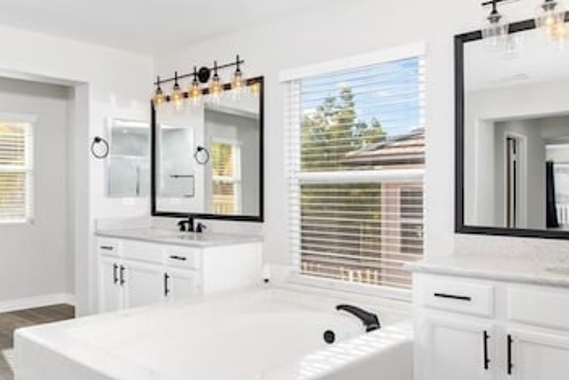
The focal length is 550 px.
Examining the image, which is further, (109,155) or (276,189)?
(109,155)

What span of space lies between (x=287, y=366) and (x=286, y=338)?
114cm

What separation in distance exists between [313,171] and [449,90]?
1.07 m

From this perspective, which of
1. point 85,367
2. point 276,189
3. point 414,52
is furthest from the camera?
point 276,189

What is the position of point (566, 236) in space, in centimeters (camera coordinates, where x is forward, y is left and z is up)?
(261, -130, -22)

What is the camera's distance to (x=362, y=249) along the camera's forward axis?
11.5ft

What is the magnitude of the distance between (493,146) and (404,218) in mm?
656

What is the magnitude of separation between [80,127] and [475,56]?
3.30m

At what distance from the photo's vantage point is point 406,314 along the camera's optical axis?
3.16 meters

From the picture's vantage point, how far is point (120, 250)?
13.9ft

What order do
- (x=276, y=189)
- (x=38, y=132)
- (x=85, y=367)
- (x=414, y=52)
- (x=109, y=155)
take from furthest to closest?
(x=38, y=132)
(x=109, y=155)
(x=276, y=189)
(x=414, y=52)
(x=85, y=367)

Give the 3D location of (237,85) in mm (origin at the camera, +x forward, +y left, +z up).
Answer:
(4085, 354, 770)

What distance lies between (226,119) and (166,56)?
1086mm

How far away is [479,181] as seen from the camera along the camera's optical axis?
9.56ft

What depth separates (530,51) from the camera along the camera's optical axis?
2770mm

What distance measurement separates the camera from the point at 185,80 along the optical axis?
473cm

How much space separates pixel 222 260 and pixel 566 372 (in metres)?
2.20

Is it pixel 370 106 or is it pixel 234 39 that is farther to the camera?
pixel 234 39

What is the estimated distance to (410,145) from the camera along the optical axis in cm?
325

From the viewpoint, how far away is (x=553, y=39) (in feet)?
8.73

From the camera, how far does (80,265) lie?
471 cm

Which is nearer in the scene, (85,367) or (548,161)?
(85,367)

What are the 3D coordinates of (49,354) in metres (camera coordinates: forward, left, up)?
(2.24, 0.99, -0.69)
